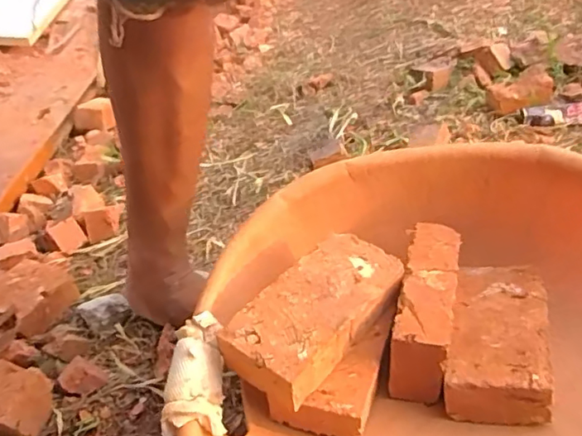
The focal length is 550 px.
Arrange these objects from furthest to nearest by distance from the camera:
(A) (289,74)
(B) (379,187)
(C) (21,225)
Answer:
1. (A) (289,74)
2. (C) (21,225)
3. (B) (379,187)

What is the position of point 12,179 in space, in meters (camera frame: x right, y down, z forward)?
(-0.440, -0.056, 0.904)

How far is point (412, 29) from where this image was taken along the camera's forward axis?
3.472 ft

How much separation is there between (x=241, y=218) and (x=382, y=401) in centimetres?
37.6

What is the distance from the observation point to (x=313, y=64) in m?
1.072

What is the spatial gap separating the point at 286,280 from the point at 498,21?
794 millimetres

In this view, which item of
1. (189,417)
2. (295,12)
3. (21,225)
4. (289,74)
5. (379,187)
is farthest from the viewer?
(295,12)

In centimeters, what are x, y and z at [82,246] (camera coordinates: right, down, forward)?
(-29.4, 4.4, 79.6)

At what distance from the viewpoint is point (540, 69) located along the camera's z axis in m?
0.768

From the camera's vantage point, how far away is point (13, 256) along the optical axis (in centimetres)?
75.1

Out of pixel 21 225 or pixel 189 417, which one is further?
pixel 21 225

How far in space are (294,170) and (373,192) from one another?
268 mm

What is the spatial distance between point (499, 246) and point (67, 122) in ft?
2.612

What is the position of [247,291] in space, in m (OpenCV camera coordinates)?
(-0.038, 0.068, 0.496)

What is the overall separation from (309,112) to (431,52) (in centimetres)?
25.1

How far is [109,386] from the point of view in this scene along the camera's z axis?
22.96 inches

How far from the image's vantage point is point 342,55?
1.078 meters

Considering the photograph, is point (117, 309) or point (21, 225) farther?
point (21, 225)

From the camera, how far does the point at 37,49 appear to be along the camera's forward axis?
116.9 centimetres

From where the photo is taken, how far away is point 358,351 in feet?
1.467

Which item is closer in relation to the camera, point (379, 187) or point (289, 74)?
point (379, 187)

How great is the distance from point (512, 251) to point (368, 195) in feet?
0.520

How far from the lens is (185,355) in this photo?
41.6cm
